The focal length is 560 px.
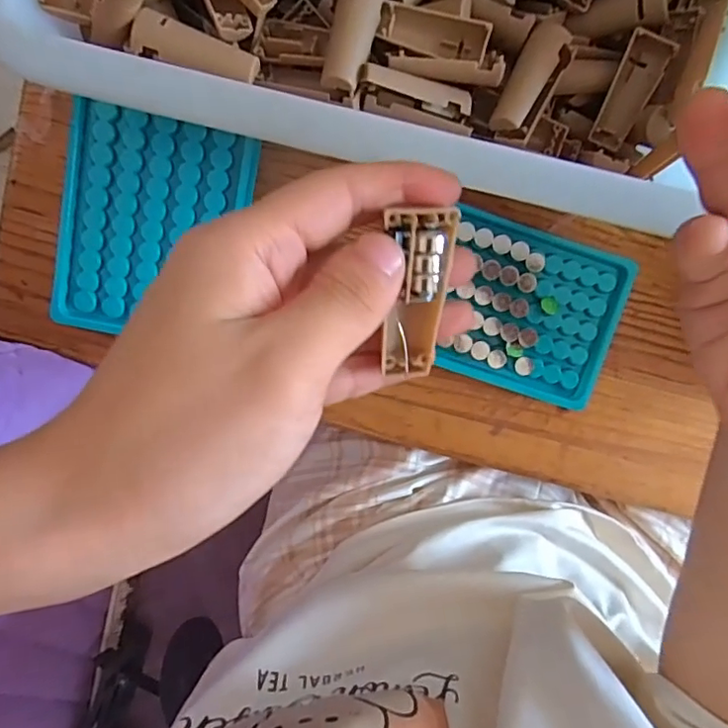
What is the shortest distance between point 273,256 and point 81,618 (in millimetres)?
401

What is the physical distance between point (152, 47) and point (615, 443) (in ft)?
1.10

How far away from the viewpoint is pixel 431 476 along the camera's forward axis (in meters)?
0.38

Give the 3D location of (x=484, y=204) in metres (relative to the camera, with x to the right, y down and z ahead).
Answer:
(0.049, -0.066, 0.229)

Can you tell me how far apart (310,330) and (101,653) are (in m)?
0.45

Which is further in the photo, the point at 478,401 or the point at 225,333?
the point at 478,401

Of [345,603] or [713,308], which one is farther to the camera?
[345,603]

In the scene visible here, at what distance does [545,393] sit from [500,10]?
20.9cm

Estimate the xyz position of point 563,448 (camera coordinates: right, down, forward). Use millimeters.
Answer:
(129, 55, 361)

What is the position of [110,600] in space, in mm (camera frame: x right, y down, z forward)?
(-203, 190, 447)

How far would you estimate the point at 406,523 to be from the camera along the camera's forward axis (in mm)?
360

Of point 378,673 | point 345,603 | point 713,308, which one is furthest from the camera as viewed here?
point 345,603

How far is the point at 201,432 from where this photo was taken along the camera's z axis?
0.373 feet

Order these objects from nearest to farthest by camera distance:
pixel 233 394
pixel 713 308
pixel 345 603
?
1. pixel 233 394
2. pixel 713 308
3. pixel 345 603

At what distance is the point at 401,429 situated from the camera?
35.9cm

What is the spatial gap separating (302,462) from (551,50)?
0.30 meters

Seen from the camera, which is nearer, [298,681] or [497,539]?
[298,681]

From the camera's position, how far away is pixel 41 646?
0.38 meters

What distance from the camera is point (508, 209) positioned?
0.23 meters

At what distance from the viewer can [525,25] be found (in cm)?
25.1

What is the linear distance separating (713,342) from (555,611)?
0.15m

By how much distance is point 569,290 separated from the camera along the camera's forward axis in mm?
338

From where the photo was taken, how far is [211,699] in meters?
0.24
